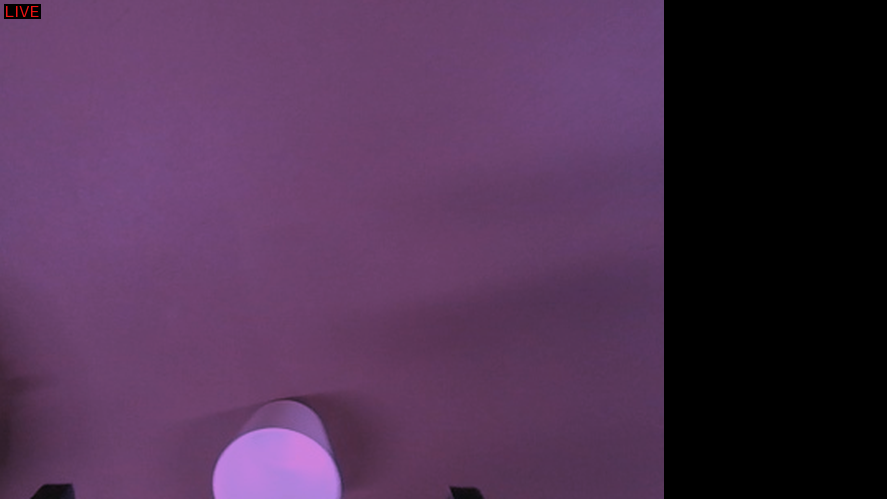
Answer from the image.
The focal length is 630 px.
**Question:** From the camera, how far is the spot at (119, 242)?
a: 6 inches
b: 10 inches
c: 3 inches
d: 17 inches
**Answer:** d

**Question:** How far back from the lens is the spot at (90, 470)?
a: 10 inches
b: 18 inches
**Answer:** b

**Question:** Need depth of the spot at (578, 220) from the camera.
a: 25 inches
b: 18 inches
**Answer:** b

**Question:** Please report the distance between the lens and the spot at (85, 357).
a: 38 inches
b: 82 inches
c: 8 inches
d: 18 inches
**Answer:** d

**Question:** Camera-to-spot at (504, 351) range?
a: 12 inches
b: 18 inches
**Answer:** b

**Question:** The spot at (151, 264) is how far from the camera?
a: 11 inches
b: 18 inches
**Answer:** b

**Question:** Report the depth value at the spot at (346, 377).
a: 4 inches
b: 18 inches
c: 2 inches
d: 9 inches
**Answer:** b

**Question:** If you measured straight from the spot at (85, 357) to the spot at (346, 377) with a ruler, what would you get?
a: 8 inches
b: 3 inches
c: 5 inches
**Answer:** a

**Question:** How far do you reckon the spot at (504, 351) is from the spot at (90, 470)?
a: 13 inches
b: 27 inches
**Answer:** a

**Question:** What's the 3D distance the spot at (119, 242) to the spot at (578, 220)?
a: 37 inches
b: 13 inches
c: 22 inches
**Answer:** b

